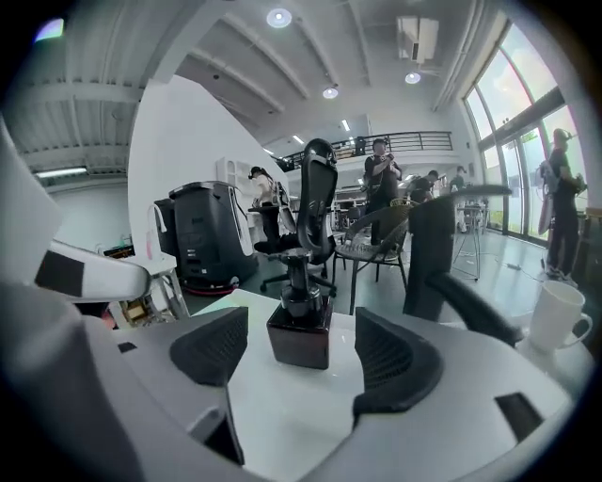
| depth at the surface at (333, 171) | 99.3 cm |
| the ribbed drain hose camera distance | can't see any ribbed drain hose |
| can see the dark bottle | yes |
